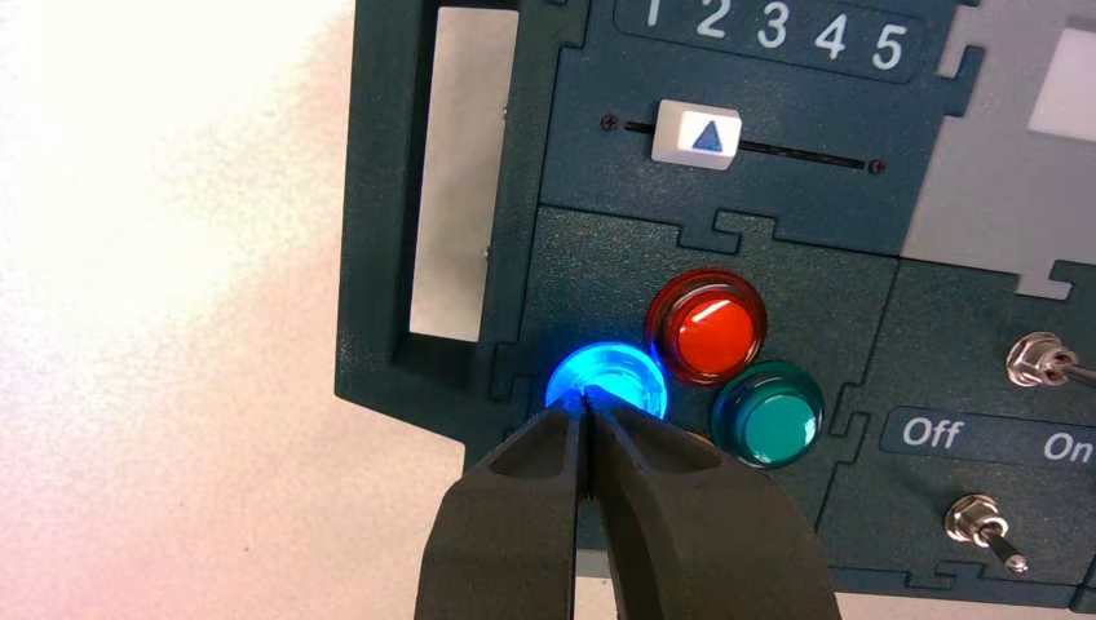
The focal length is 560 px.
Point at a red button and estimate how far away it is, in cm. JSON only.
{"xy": [705, 326], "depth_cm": 14.4}
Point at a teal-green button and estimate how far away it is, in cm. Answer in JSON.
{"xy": [768, 415], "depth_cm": 15.2}
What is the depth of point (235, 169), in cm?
21.5
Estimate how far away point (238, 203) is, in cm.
21.9
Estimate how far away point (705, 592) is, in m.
0.069
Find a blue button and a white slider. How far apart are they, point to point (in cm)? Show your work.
Blue button: pixel (610, 373), depth ≈ 14.3 cm
White slider: pixel (698, 134), depth ≈ 12.6 cm
Offset in the image plane ≈ 5.9 cm
Depth offset = 14.3 − 12.6 = 1.7 cm
Total distance = √(offset in the image plane² + depth offset²) = √(5.9² + 1.7²) = 6.1 cm
